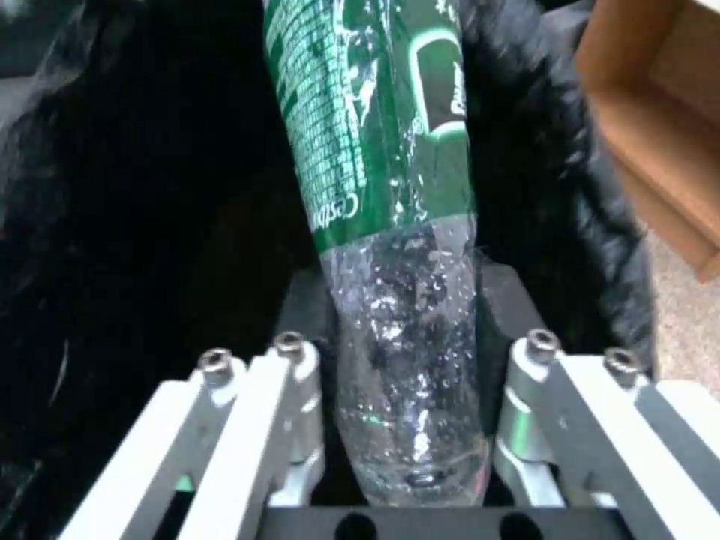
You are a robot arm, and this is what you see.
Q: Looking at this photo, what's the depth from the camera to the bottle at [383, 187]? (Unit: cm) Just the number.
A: 9.4
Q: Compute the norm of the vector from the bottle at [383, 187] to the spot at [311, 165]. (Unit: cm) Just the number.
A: 2.2
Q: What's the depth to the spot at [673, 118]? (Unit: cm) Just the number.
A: 82.7
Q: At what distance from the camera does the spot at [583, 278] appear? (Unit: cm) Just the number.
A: 14.2
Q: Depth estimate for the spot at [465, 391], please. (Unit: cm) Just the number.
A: 10.1
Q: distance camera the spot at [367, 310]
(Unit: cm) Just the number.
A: 10.0
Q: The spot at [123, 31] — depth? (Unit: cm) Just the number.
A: 13.8
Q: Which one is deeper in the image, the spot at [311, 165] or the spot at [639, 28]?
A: spot at [639, 28]
